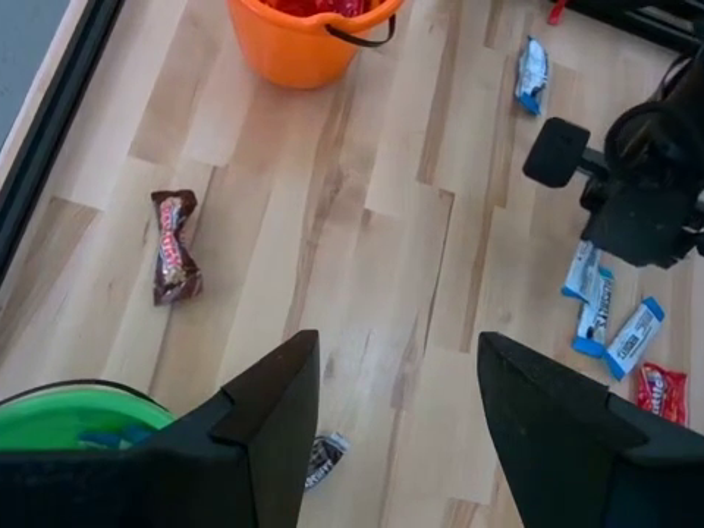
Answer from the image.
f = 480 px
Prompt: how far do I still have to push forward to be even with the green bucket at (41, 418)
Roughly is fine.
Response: Estimated 0.13 meters.

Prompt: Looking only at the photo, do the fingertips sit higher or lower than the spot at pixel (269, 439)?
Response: In the photo, the fingertips appear higher than the spot at pixel (269, 439).

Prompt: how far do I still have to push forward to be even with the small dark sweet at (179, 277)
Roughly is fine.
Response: Estimated 0.26 meters.

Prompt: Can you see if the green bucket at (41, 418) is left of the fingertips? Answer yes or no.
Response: yes

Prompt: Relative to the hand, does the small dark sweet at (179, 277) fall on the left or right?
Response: Left, as far as I can tell.

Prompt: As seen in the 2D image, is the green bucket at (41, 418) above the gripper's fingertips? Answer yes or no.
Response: No.

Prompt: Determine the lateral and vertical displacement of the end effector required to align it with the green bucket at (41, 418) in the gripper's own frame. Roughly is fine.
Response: Aligning the claw with the green bucket at (41, 418) in the gripper's frame takes 0.19 meters left and 0.12 meters down.

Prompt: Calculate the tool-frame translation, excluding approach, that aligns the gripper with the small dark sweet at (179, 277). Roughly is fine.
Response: The gripper should go 0.16 meters left and 0.08 meters down.

